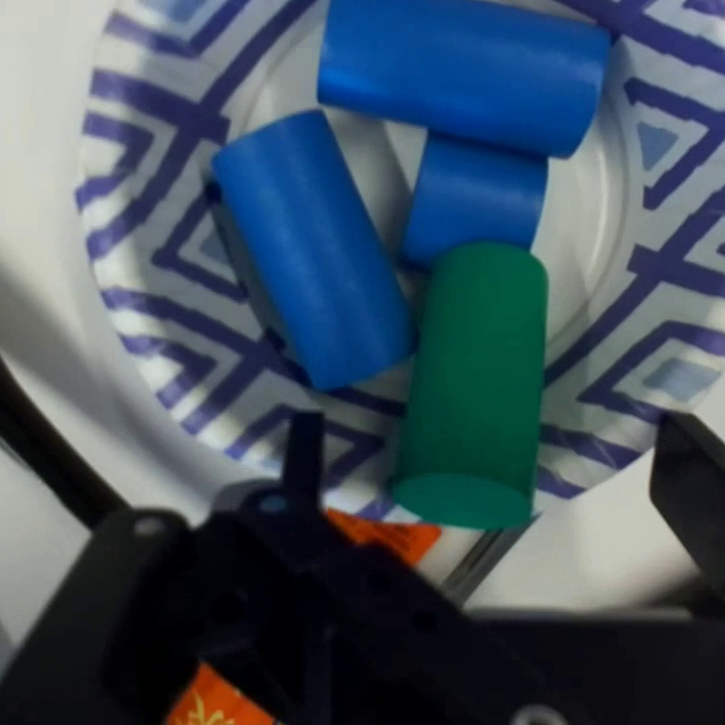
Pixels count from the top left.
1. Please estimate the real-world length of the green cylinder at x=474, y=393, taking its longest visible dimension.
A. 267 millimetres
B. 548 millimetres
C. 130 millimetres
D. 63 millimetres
D
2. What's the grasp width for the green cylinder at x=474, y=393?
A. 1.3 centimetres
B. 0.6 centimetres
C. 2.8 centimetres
C
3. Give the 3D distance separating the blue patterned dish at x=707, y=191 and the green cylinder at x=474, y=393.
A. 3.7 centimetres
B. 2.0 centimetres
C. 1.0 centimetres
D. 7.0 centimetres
D
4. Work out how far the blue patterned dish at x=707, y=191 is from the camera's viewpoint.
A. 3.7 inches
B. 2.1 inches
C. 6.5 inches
C
